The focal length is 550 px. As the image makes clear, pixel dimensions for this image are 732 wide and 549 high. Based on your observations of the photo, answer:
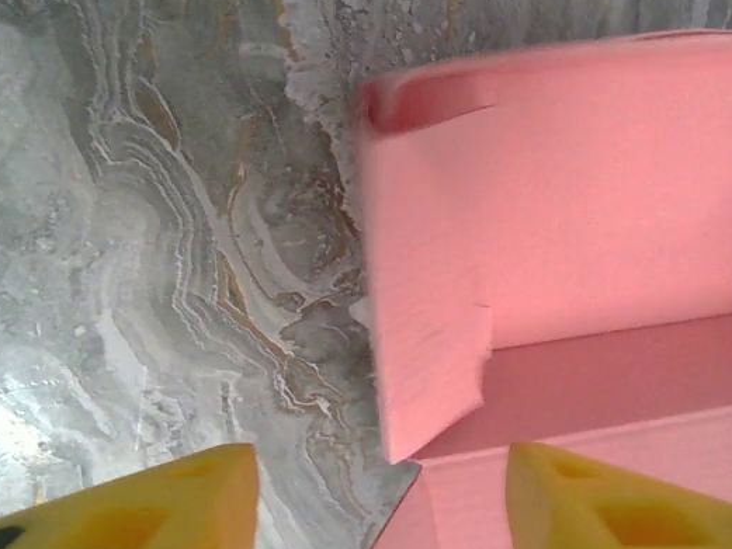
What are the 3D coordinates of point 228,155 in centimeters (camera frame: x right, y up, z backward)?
(-3.5, 3.0, -13.8)

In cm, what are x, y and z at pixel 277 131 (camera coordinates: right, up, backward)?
(-2.3, 3.7, -14.2)

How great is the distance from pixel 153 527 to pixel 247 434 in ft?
0.36

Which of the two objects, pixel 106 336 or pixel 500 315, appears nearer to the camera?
pixel 106 336

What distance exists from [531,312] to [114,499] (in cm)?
14.9

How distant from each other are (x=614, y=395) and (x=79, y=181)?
0.16 metres

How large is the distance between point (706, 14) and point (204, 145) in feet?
0.66

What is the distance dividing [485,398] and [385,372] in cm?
5.3

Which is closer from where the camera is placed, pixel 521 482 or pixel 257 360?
pixel 521 482

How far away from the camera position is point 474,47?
16.1 cm

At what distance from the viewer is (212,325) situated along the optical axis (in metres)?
0.16

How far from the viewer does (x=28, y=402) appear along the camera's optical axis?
0.14 metres

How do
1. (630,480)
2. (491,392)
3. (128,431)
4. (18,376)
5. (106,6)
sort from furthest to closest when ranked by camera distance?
1. (491,392)
2. (128,431)
3. (18,376)
4. (106,6)
5. (630,480)

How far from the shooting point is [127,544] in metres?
0.07

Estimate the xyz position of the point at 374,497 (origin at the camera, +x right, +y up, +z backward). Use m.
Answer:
(0.004, -0.093, -0.230)

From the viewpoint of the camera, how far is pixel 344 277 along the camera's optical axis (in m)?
0.17

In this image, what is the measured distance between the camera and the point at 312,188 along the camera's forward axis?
0.15 meters

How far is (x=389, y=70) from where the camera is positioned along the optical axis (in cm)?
15.1

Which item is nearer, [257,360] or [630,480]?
[630,480]

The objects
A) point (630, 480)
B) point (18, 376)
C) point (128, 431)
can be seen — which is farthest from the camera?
point (128, 431)

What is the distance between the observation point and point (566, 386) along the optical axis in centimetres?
18.0

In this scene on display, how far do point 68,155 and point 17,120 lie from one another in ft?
0.04

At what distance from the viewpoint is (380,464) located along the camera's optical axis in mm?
223
